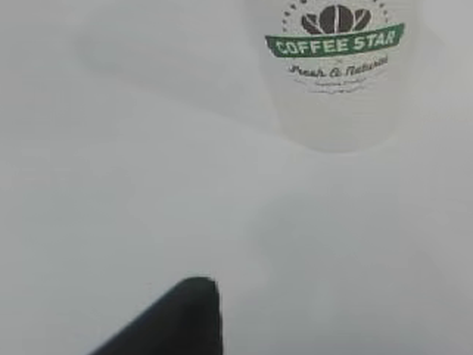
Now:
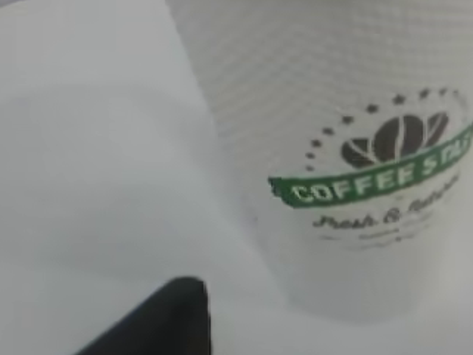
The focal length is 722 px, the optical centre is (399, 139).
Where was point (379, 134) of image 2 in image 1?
[322, 14]
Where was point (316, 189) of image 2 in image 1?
[288, 45]
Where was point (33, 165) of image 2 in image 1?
[152, 32]
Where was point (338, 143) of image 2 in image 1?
[298, 15]
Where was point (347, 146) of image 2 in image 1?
[304, 18]
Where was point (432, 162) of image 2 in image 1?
[361, 42]
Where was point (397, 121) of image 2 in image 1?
[333, 8]
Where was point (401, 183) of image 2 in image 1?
[339, 50]
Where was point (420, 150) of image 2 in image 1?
[351, 31]
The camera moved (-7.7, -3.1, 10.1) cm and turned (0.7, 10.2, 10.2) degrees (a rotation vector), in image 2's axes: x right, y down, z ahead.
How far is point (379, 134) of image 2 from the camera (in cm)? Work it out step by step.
Same point in image 1: (322, 14)
Lens distortion: small
Without the rotation = (322, 14) rotated by (-0.7, -10.2, -10.2) degrees = (168, 46)
Parallax in x = 168 - 379 = -211 px
Pixels from centre = 168 - 399 = -231 px
Depth = (focal length * move right - pixels from centre * move ahead) / parallax = (722 * (-7.7) - (-231) * 10.1) / (-211) = (-5559.4 - (-2333.1)) / (-211) = -3226.3 / (-211) = 15.3 cm
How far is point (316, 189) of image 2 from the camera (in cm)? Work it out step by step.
Same point in image 1: (288, 45)
Lens distortion: small
Without the rotation = (288, 45) rotated by (-0.7, -10.2, -10.2) degrees = (137, 84)
Parallax in x = 137 - 316 = -179 px
Pixels from centre = 137 - 399 = -262 px
Depth = (focal length * move right - pixels from centre * move ahead) / parallax = (722 * (-7.7) - (-262) * 10.1) / (-179) = (-5559.4 - (-2646.2)) / (-179) = -2913.2 / (-179) = 16.3 cm
